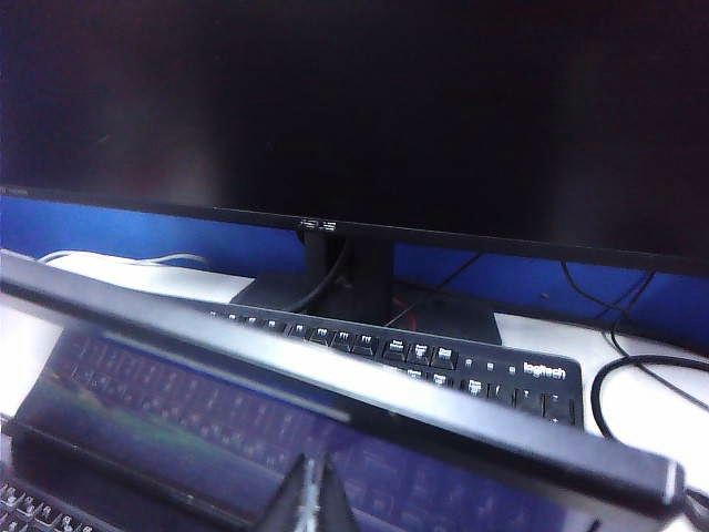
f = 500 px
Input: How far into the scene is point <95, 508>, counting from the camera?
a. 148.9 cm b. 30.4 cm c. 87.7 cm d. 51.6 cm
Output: b.
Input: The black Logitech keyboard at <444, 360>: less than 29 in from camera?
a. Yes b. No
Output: a.
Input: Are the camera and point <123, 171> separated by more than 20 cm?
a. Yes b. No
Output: a.
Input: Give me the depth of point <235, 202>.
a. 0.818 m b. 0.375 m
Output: b.
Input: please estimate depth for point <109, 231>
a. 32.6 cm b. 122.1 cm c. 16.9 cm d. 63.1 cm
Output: d.
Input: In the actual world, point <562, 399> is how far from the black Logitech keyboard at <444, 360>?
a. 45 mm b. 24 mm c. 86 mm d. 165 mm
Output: c.
